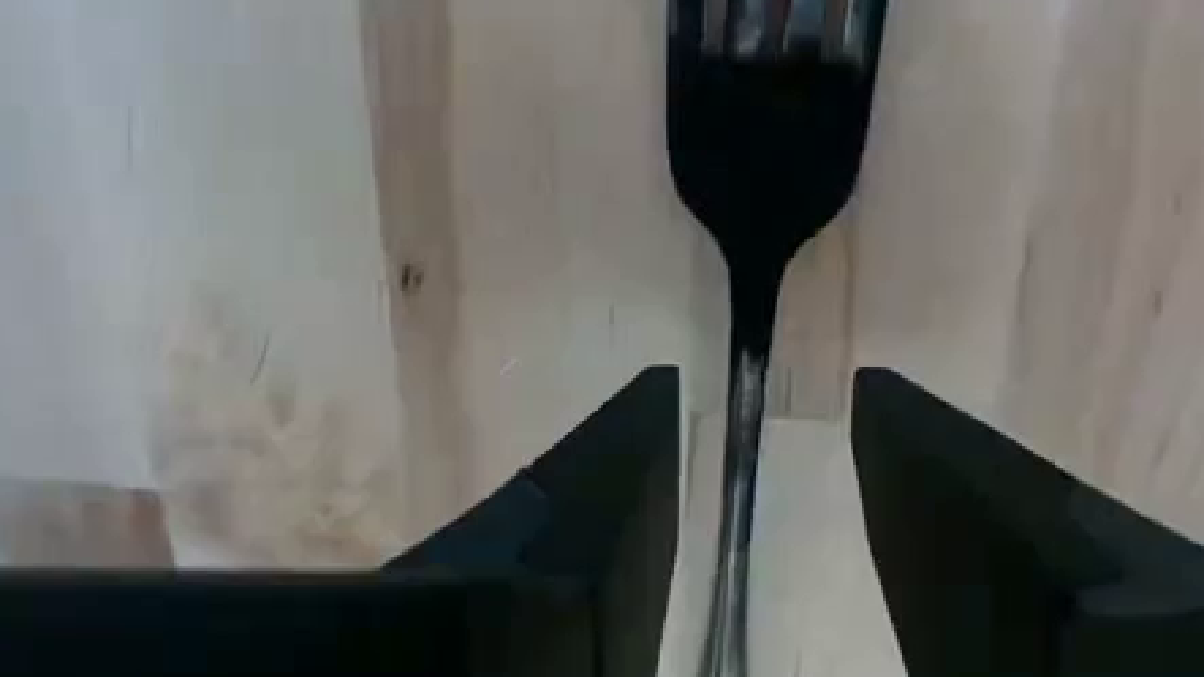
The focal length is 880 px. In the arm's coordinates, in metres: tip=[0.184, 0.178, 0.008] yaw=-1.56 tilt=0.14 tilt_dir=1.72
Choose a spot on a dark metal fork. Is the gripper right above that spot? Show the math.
Dark metal fork: pixel (765, 140)
Going straight down, the gripper lands at: (779, 358)
Gap right in the picture ~ -0.002 m
Gap up in the picture ~ 0.032 m
Picture right, in the arm's axes = (cos(yaw), sin(yaw)) = (cos(-1.56), sin(-1.56)) = (0.011, -1.000)
Picture up, in the arm's axes = (-sin(yaw), cos(yaw)) = (1.000, 0.011)
Move = gap right * picture right + gap up * picture up = -0.002 * (0.011, -1.000) + 0.032 * (1.000, 0.011) = (0.032, 0.002) m
Goal = tip + move = (0.184, 0.178) + (0.032, 0.002) = (0.216, 0.180) m
Length of the move = sqrt(0.032**2 + 0.002**2) = 0.032 m
Lined up (within 0.02 m)? 0.032 >= 0.02, so no
